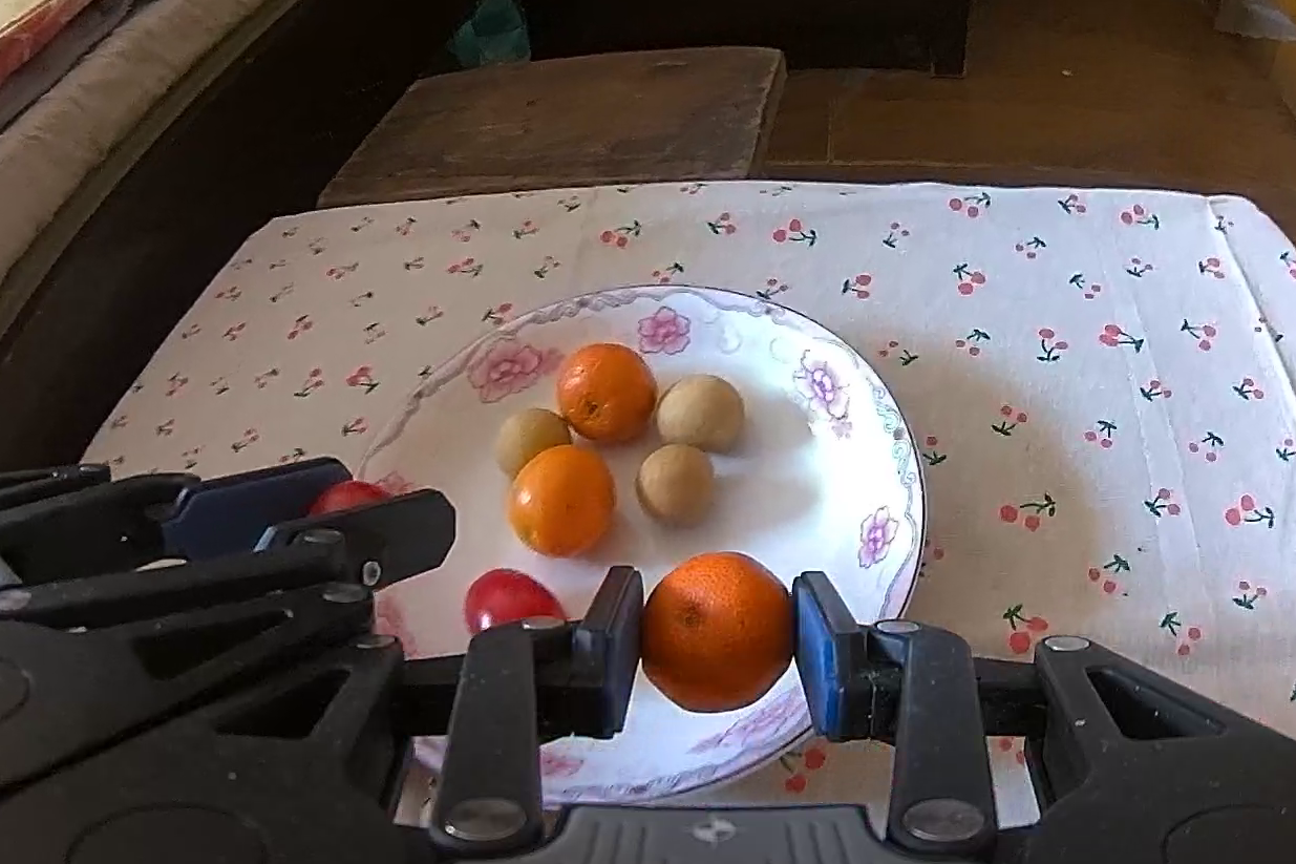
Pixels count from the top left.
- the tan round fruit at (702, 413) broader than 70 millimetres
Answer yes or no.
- no
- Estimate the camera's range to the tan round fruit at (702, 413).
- about 25.2 centimetres
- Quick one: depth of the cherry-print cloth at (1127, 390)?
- about 26.0 centimetres
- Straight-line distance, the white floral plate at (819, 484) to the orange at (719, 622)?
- about 12.7 centimetres
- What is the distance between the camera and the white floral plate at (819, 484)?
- about 24.8 centimetres
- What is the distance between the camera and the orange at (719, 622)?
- about 12.6 centimetres
